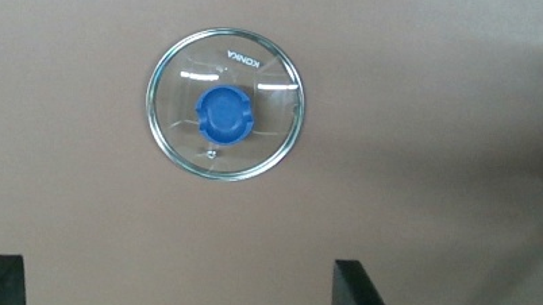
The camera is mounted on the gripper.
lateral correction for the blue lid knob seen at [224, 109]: right 2.2 cm
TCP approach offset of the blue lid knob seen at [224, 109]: 36.8 cm
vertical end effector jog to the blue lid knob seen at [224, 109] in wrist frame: up 1.2 cm
